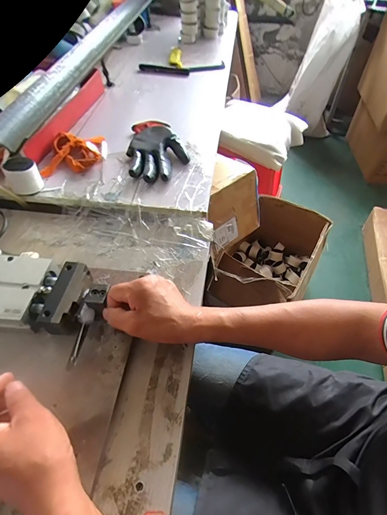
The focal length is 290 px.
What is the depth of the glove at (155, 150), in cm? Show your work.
Endpoints: (126, 154), (188, 155)
Physical size ~ 13.0 cm
Apparent size = sqrt((188 - 126)**2 + (155 - 154)**2) = 62 px
Distance from the camera = focal length * physical size / apparent size = 290 * 13.0 / 62 = 60.8 cm
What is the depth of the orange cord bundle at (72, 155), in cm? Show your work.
Endpoints: (41, 175), (105, 138)
Physical size ~ 14.5 cm
Apparent size = sqrt((105 - 41)**2 + (175 - 138)**2) = 74 px
Distance from the camera = focal length * physical size / apparent size = 290 * 14.5 / 74 = 56.8 cm
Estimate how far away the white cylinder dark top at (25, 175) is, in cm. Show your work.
Endpoints: (4, 179), (43, 179)
Physical size ~ 6.7 cm
Apparent size = 43 - 4 = 39 px
Distance from the camera = focal length * physical size / apparent size = 290 * 6.7 / 39 = 49.8 cm
